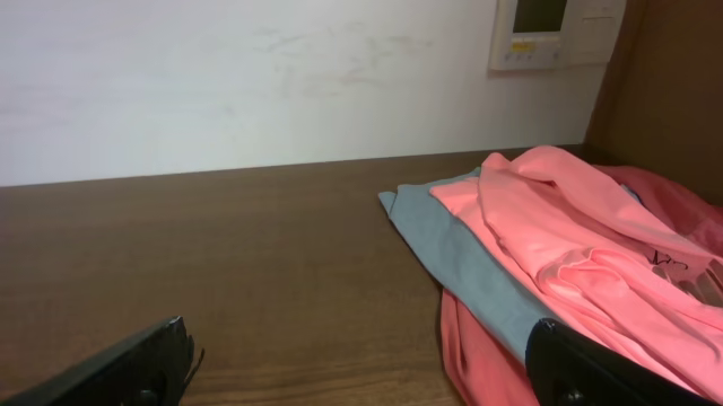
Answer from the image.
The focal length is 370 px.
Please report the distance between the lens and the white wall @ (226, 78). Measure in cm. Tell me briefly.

Depth: 54.1cm.

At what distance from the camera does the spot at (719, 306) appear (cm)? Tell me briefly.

The depth is 27.3cm.

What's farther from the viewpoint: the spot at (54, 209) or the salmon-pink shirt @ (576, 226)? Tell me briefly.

The spot at (54, 209) is more distant.

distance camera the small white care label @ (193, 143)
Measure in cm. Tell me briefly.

This photo doesn't show any small white care label.

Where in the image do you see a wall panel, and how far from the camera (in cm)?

(552, 32), 57.1cm

